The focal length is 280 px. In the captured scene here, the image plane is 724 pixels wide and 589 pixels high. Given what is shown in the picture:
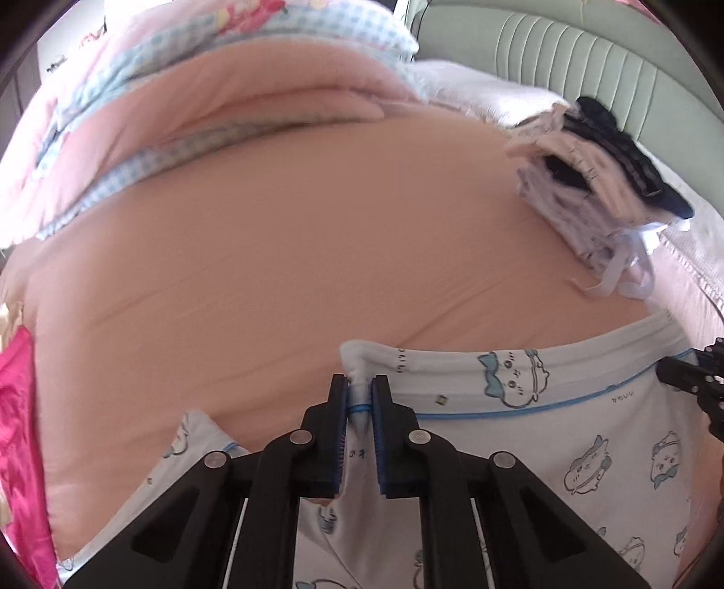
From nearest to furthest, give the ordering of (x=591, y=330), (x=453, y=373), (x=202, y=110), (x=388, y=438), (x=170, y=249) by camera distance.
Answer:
(x=388, y=438) < (x=453, y=373) < (x=591, y=330) < (x=170, y=249) < (x=202, y=110)

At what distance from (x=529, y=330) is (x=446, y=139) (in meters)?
0.339

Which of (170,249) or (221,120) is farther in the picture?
(221,120)

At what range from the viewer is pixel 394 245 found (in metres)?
0.216

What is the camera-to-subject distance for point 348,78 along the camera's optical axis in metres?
0.334

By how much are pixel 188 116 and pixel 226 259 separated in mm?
294

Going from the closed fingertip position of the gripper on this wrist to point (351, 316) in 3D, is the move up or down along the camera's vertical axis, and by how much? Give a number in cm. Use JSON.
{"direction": "up", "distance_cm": 3.0}

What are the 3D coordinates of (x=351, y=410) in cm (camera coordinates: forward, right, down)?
(11.0, -0.3, 4.2)

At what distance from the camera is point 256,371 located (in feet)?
0.516

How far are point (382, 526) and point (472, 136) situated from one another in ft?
1.688

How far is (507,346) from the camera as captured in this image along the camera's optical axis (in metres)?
0.161

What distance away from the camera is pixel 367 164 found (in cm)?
30.4

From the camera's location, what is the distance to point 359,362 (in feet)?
0.398

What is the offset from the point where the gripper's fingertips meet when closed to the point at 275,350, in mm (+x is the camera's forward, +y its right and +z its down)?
(34, -51, -9)

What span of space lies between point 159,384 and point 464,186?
33.9cm

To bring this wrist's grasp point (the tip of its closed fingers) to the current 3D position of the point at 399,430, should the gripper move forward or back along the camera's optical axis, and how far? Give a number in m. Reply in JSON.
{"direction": "back", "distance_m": 0.047}

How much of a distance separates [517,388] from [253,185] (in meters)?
0.321

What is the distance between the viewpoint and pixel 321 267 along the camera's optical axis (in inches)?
8.03

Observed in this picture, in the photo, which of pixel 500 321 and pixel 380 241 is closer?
pixel 500 321

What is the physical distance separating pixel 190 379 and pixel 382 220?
7.74 inches

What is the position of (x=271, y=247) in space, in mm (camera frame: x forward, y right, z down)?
(220, -73, -51)

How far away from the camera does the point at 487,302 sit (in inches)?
7.16

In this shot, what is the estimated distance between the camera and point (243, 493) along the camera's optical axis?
61mm

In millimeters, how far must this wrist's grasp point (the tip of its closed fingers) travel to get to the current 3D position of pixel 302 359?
46

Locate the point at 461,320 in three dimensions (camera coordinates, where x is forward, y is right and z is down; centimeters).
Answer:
(17.4, 6.7, 0.8)

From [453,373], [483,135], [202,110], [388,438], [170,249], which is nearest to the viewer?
[388,438]

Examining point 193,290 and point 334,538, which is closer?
point 334,538
